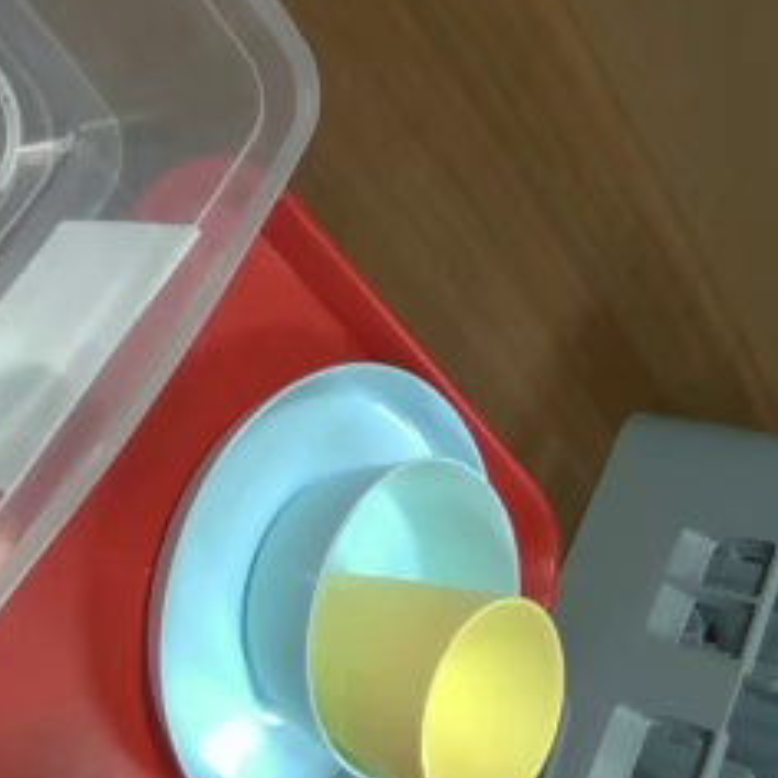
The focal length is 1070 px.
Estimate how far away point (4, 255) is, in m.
0.32
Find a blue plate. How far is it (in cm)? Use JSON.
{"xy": [360, 417], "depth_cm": 42.5}
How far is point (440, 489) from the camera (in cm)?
41.3
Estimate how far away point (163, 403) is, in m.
0.37
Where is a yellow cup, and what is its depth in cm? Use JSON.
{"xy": [433, 657], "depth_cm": 33.5}
